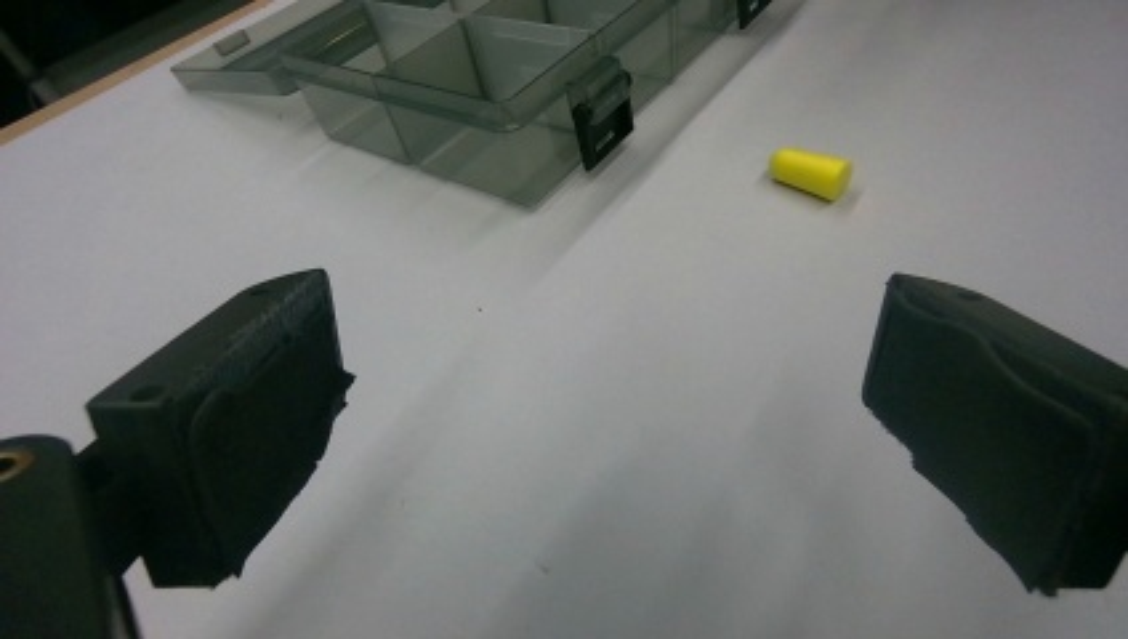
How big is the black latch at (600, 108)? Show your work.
Physical size ≈ 3.0 cm
Endpoints: (597, 65), (605, 156)
Size in pixels = √((605 - 597)² + (156 - 65)²) = 91 px
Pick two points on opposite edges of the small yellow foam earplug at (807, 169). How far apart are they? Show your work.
Physical size ≈ 2.4 cm
Endpoints: (772, 158), (847, 183)
Size in pixels = √((847 - 772)² + (183 - 158)²) = 79 px
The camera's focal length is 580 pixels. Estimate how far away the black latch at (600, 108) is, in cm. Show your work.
Depth = focal length · physical size / size in pixels = 580 · 3.0 / 91 = 19.1 cm
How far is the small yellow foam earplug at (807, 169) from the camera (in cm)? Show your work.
Depth = focal length · physical size / size in pixels = 580 · 2.4 / 79 = 17.6 cm
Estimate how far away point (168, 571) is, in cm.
6.4
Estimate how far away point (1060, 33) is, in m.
0.223
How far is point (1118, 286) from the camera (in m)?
0.145
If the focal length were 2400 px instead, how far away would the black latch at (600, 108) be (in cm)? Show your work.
Depth = focal length · physical size / size in pixels = 2400 · 3.0 / 91 = 79.1 cm
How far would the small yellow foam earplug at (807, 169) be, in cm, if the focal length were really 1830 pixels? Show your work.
Depth = focal length · physical size / size in pixels = 1830 · 2.4 / 79 = 55.6 cm
